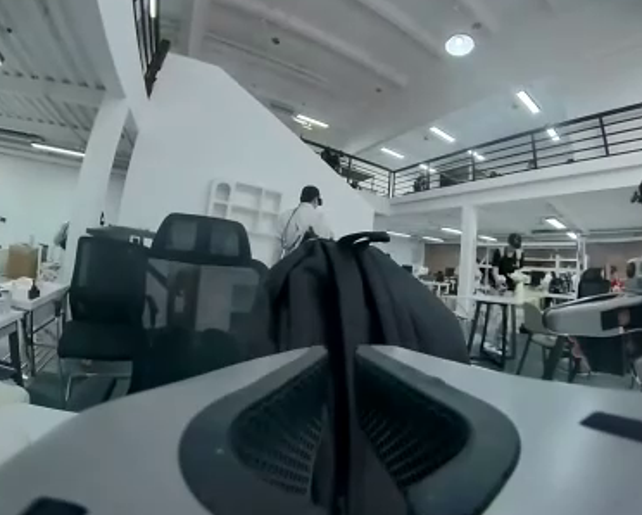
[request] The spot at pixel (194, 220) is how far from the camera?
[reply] I'd estimate 90 cm.
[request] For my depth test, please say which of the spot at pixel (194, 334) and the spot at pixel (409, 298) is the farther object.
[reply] The spot at pixel (194, 334) is deeper.
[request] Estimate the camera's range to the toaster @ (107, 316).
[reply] I can't see the toaster here.
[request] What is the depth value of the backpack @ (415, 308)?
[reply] It's roughly 32 cm from the lens.
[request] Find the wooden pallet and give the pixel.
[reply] There isn't a wooden pallet in this view.
